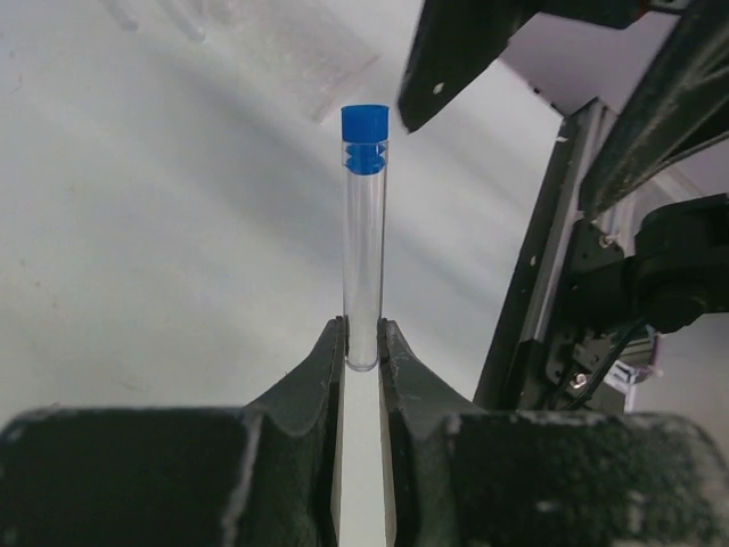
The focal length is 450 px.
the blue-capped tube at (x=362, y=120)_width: 1.2 centimeters
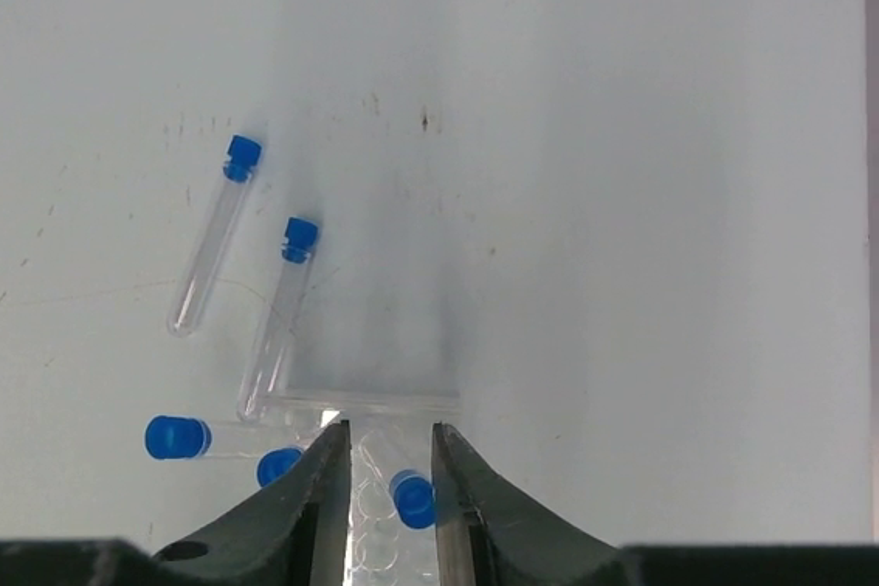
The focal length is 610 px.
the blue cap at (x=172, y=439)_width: 1.2 centimeters
